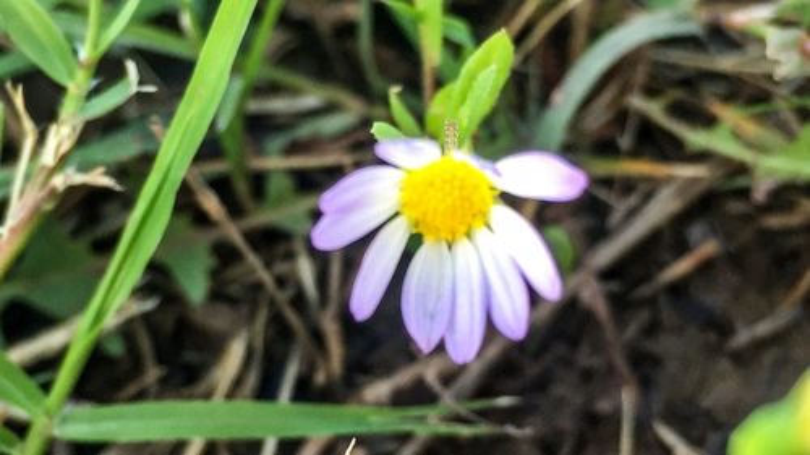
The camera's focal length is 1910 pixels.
Prompt: Can I get the width of the narrow grass blade at (x=242, y=421) (centimetres)?
Response: 0.3 cm.

Prompt: distance camera the purple-tipped petal at (x=467, y=305)
a) 26.1 cm
b) 14.4 cm
c) 7.9 cm
d) 4.4 cm
Response: b

